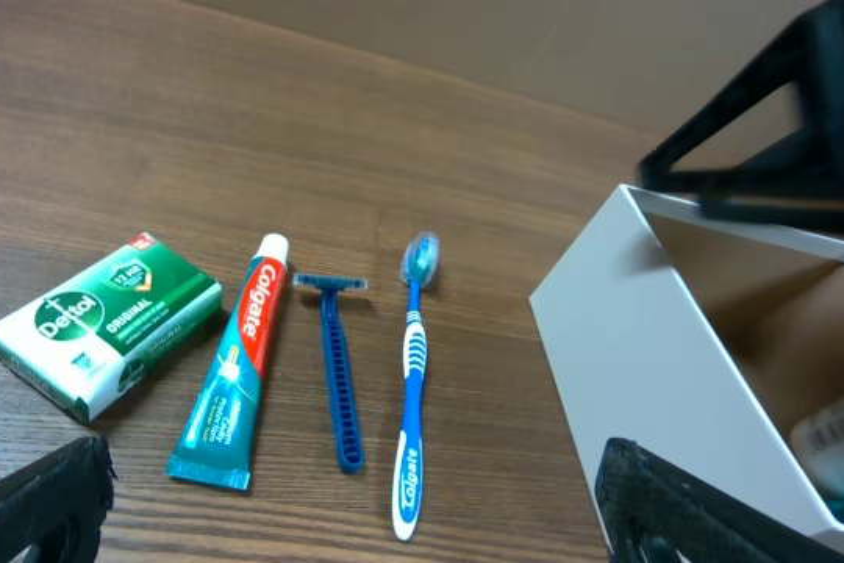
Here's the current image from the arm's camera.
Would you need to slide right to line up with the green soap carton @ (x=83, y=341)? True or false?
False
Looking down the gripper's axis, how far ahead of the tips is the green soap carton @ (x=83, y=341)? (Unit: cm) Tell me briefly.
The green soap carton @ (x=83, y=341) is 11.0 centimeters ahead.
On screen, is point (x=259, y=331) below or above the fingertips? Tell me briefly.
Point (x=259, y=331) appears above the fingertips in the camera image.
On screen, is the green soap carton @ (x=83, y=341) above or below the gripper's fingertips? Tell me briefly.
In the frame, the green soap carton @ (x=83, y=341) is above the gripper's fingertips.
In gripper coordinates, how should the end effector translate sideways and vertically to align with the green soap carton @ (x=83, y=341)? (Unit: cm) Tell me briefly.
It's 11.6 centimeters to the left and 4.4 centimeters down.
